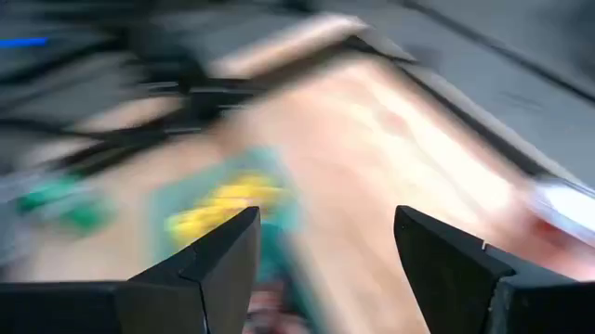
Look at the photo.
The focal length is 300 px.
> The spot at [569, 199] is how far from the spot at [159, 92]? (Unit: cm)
75.1
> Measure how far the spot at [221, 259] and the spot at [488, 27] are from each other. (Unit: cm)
251.6
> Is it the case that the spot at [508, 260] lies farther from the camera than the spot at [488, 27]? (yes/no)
No
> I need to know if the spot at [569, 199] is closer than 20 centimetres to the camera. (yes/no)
No
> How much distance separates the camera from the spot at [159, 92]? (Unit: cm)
70.3
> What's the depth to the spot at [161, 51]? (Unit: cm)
50.0
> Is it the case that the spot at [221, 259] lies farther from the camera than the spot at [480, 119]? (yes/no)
No
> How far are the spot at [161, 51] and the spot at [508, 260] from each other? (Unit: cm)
56.0
